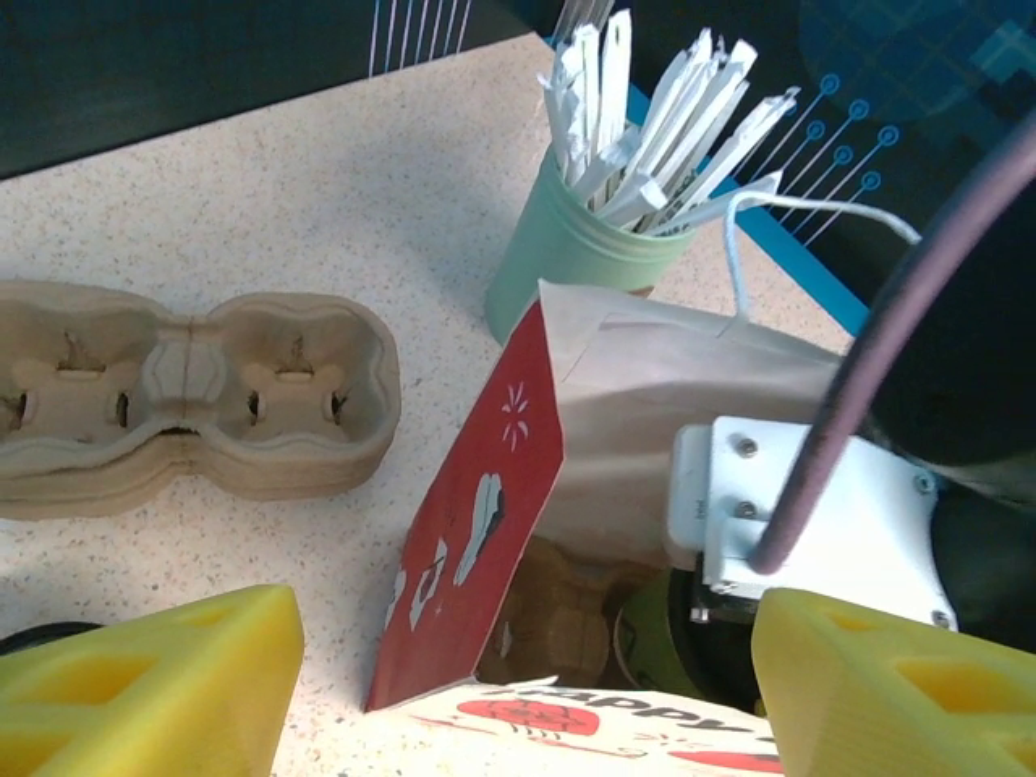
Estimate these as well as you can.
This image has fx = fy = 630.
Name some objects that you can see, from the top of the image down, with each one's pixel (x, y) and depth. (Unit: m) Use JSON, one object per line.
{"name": "green cup", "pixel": [557, 238], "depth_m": 0.387}
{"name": "cardboard cup carrier", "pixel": [107, 397], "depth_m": 0.327}
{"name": "black round object", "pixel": [959, 399], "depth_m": 0.107}
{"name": "red paper bag", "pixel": [564, 481], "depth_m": 0.312}
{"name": "green cup", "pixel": [658, 645], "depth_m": 0.286}
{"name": "black round object", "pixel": [716, 654], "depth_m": 0.254}

